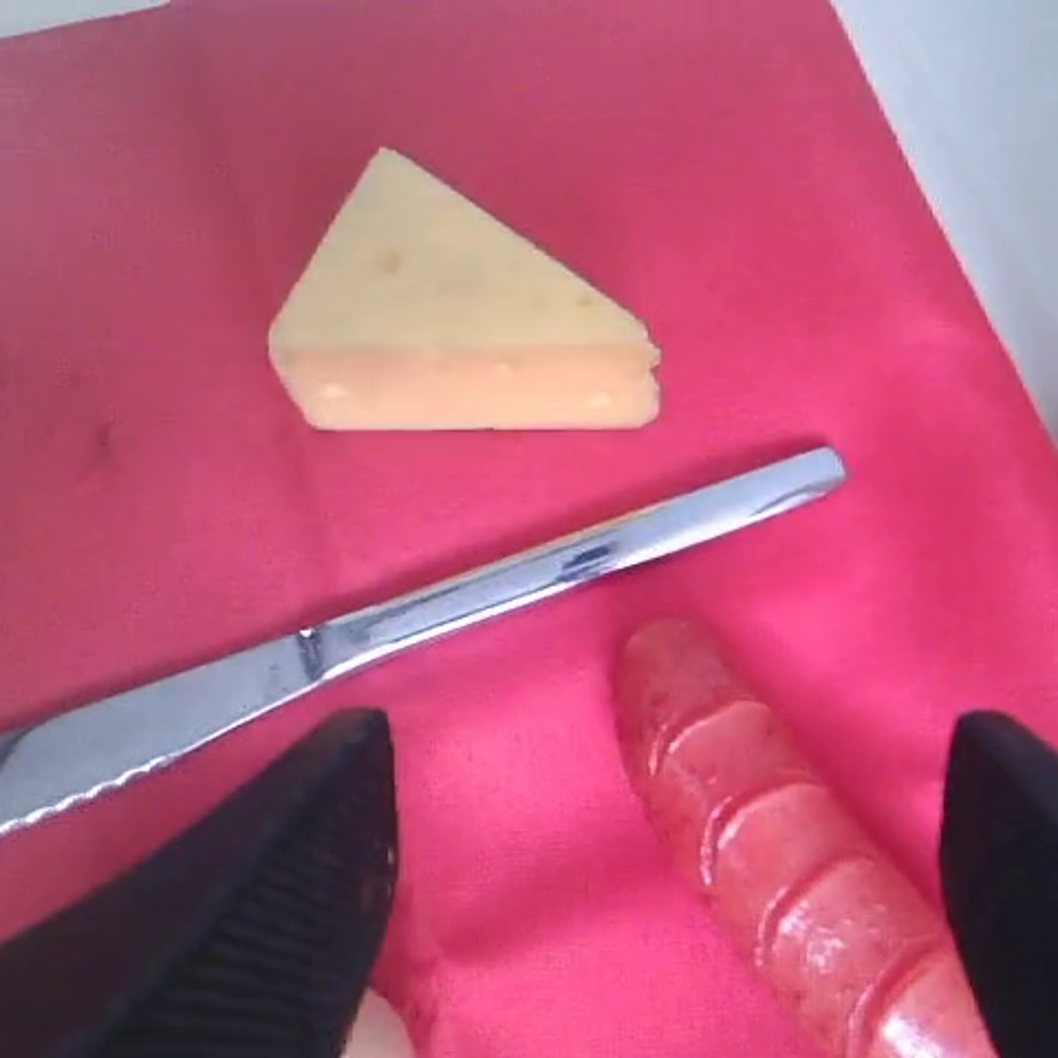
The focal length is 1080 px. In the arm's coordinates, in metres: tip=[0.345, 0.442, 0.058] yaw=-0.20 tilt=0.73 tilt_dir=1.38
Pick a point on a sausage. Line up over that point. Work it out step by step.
Sausage: pixel (770, 849)
Where the gripper would land: (667, 833)
Offset right in the image ≈ 0.017 m
Offset up in the image ≈ -0.003 m
Image right, in the arm's axes = (cos(yaw), sin(yaw)) = (cos(-0.20), sin(-0.20)) = (0.980, -0.199)
Image up, in the arm's axes = (-sin(yaw), cos(yaw)) = (0.199, 0.980)
Move = offset right · image right + offset up · image up = 0.017 · (0.980, -0.199) + (-0.003) · (0.199, 0.980) = (0.016, -0.006) m
Target = tip + move = (0.345, 0.442) + (0.016, -0.006) = (0.361, 0.436) m
Length of the move = √(0.016² + (-0.006)²) = 0.017 m
Already lined up (within 0.02 m)? 0.017 < 0.02, so yes
